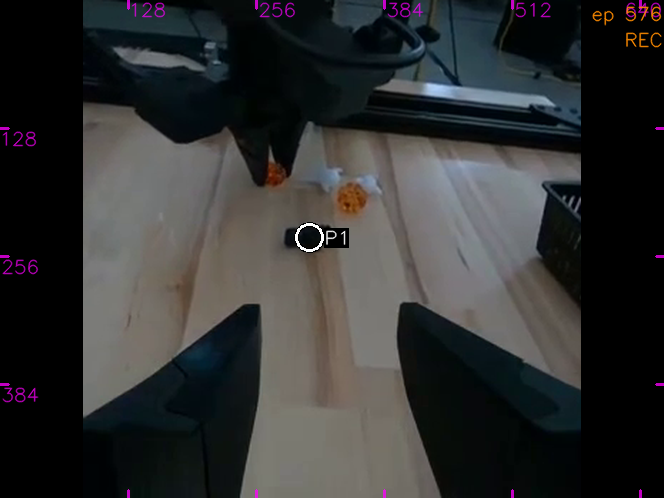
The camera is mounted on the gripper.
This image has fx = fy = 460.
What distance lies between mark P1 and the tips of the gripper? 211 mm
